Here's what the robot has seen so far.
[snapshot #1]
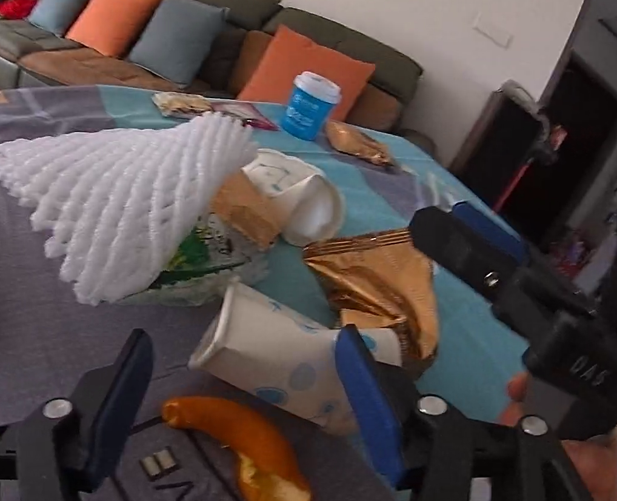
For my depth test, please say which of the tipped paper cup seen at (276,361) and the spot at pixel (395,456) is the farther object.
The tipped paper cup seen at (276,361).
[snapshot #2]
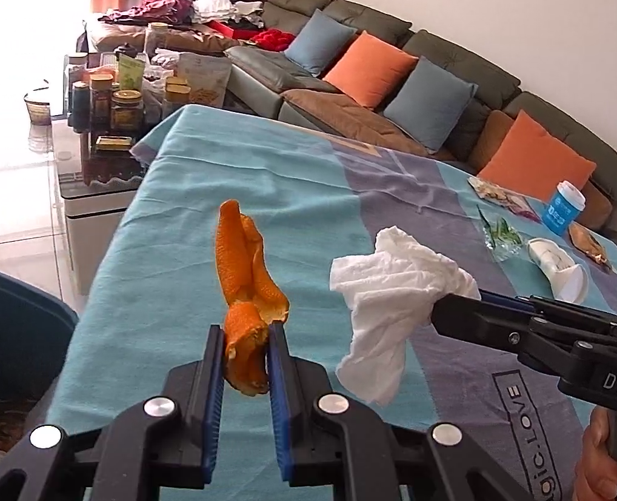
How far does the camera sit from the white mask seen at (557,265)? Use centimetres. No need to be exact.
About 36 cm.
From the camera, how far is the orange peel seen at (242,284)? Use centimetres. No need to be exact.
About 13 cm.
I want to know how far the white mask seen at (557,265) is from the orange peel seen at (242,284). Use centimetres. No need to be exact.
About 39 cm.
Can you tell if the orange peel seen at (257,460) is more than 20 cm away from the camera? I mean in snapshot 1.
No.
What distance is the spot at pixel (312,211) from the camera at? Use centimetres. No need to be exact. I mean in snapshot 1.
About 30 cm.
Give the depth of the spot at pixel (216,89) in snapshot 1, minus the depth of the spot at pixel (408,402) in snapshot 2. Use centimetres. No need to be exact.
128 cm.
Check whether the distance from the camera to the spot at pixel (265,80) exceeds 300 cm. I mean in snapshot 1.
No.
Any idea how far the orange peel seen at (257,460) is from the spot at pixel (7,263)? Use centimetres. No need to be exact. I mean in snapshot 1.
About 14 cm.
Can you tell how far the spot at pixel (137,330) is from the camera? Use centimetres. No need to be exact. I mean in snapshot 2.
About 18 cm.
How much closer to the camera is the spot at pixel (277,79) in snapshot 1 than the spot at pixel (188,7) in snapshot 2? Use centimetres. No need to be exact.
99 cm.
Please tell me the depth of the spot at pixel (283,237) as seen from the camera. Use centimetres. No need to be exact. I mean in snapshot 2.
About 27 cm.
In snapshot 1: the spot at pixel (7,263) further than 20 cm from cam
No.
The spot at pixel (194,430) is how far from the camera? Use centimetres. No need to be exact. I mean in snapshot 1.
About 13 cm.
